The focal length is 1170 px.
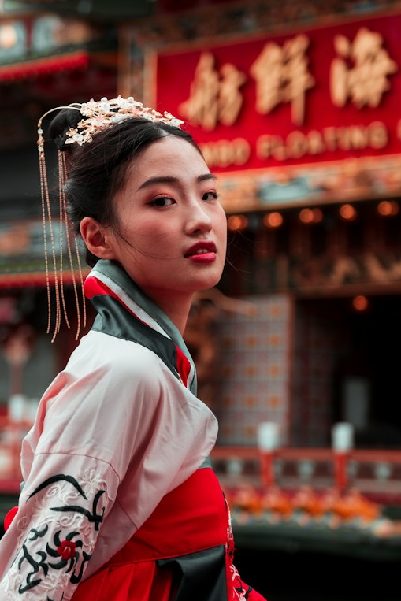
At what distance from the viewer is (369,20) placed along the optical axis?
44.0ft

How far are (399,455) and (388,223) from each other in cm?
326

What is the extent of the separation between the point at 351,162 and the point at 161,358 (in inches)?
452

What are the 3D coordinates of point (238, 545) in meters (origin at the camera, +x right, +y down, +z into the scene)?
(0.35, 2.29, 11.09)

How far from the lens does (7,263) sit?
1693 centimetres

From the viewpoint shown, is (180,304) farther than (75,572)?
Yes

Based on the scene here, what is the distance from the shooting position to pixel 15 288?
1721cm

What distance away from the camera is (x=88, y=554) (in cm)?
175

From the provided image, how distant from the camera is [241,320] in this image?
14.6 m

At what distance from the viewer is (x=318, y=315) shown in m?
14.6

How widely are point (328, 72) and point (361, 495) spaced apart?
5057 mm

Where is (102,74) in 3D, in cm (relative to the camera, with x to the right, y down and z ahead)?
(-142, -328, 1691)

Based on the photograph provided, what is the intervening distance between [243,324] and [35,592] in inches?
507

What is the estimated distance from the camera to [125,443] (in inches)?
69.5

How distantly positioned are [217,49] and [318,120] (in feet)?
5.87

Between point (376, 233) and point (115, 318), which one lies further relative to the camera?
point (376, 233)

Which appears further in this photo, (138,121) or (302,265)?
(302,265)

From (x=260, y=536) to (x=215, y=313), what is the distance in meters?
4.19

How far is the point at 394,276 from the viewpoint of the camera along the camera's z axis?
44.3 feet

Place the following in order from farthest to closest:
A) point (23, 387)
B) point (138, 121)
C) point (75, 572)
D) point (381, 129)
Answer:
point (23, 387) > point (381, 129) > point (138, 121) > point (75, 572)

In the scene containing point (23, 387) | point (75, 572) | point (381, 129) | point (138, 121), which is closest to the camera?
point (75, 572)

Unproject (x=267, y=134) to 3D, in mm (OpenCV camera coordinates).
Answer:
(787, -1959, 13843)

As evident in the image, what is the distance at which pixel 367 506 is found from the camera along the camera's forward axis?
35.8 feet
